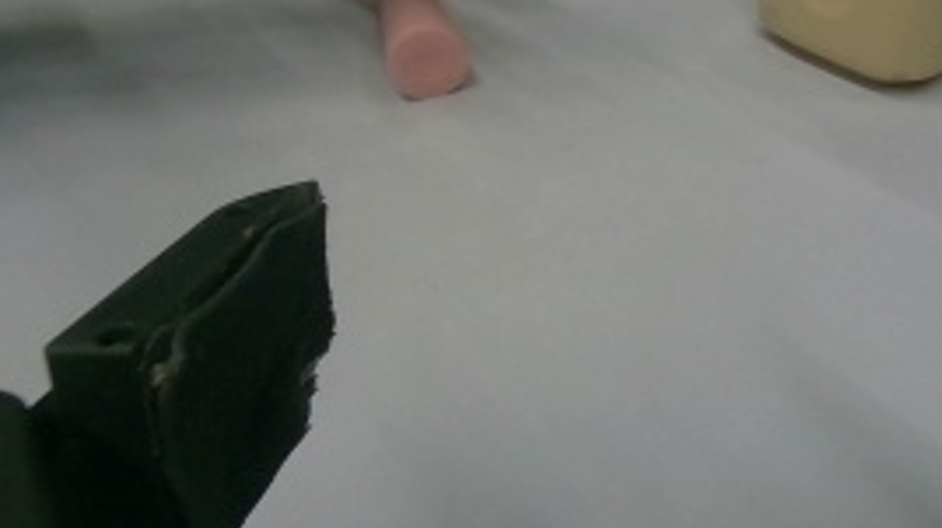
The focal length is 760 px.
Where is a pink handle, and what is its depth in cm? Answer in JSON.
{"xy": [428, 57], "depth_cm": 28.9}
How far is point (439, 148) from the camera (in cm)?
27.3
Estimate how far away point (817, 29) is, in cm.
28.9
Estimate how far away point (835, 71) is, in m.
0.298
